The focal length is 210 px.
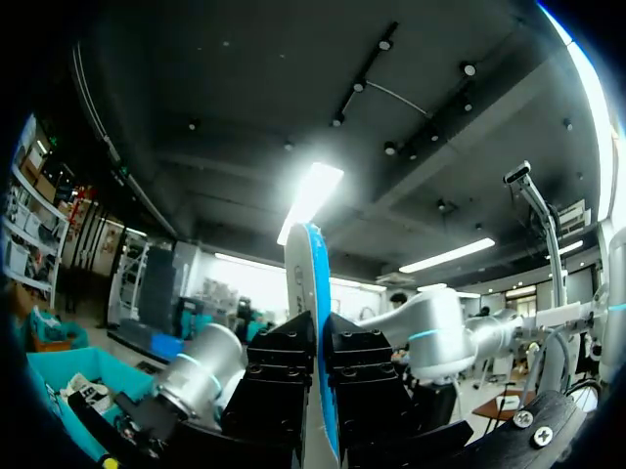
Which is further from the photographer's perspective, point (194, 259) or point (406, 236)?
point (194, 259)

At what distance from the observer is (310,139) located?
2017 millimetres

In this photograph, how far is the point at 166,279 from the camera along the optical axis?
1.422 m

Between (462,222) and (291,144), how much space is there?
2766 mm

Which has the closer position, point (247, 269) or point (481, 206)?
point (481, 206)

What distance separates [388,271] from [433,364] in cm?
453.3

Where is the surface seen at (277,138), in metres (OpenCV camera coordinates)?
(-0.454, -1.118, 2.047)

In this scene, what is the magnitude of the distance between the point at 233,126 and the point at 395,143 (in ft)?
5.770

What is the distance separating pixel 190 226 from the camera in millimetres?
3828

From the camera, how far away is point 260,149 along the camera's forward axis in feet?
7.264

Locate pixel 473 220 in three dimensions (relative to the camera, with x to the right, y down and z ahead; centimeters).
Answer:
(244.9, -31.1, 258.5)

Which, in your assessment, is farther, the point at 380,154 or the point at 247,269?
the point at 247,269

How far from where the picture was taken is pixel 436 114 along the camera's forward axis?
139.7cm

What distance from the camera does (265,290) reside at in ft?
14.211

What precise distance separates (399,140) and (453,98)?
74.7 centimetres

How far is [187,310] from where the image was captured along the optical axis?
156.5cm

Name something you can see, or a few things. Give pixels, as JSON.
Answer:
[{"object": "insole", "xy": [311, 293]}]

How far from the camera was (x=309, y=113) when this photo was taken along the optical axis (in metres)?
1.718
